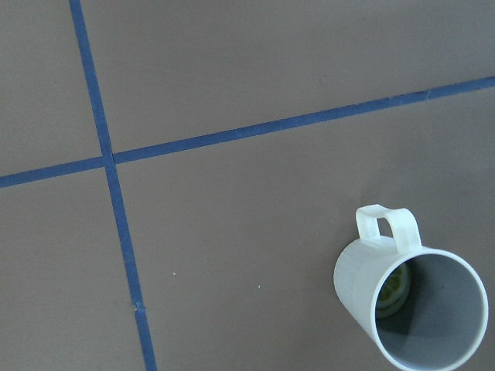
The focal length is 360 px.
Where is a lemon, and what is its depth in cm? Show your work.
Position in the image: (394, 287)
Opposite edges: (382, 318), (407, 264)
Apparent size = sqrt((407 - 382)^2 + (318 - 264)^2) = 60 px
True size ≈ 5.4 cm
Distance = focal length * true size / apparent size = 360 * 5.4 / 60 = 32.4 cm
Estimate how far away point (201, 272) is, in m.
0.332
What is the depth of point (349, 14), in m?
0.340
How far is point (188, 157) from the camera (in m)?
0.332
